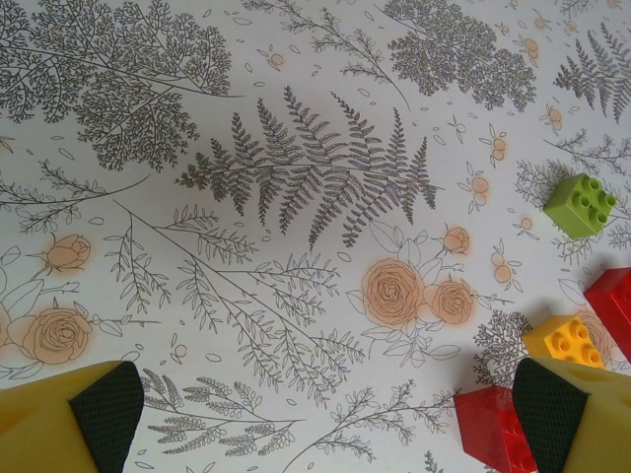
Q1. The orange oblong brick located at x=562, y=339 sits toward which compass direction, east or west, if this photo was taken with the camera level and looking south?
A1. west

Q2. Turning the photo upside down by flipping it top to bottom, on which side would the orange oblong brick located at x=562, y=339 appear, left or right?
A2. right

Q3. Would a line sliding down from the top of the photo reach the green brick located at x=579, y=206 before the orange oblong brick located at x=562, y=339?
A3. yes

